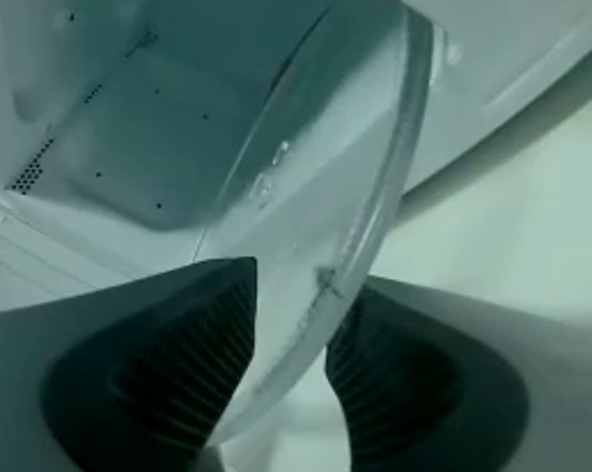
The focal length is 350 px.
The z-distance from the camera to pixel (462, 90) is 8.1 cm.
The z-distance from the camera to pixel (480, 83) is 7.8 cm.
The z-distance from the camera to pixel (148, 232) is 30.7 cm.
